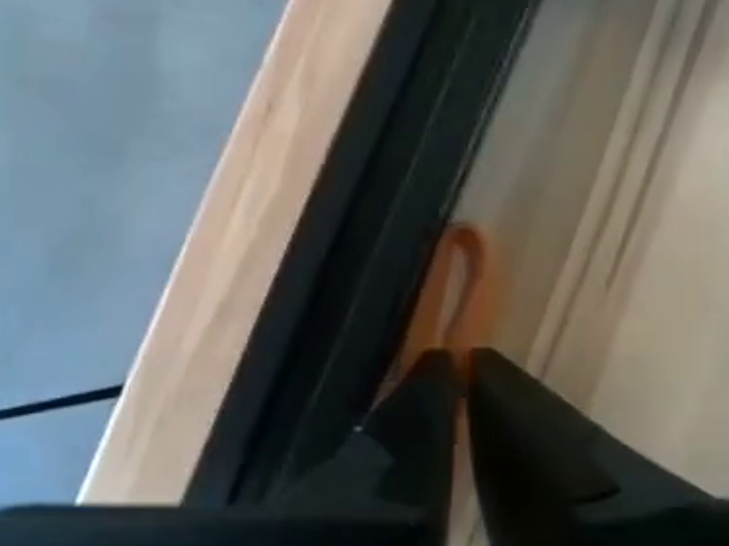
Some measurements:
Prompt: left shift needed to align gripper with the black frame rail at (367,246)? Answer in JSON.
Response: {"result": true}

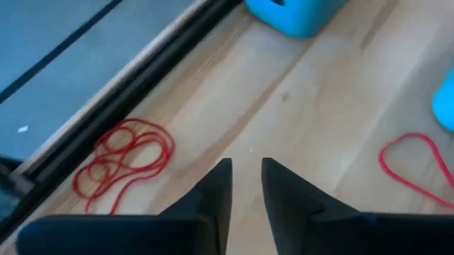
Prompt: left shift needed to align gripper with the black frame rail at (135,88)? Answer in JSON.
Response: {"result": true}

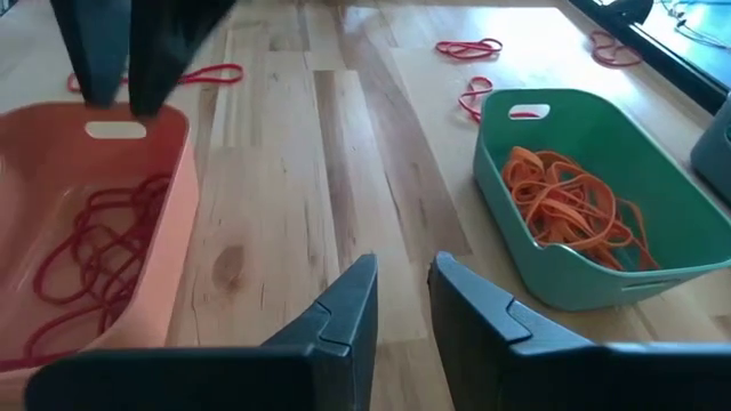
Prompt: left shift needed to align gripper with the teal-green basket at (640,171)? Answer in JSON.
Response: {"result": false}

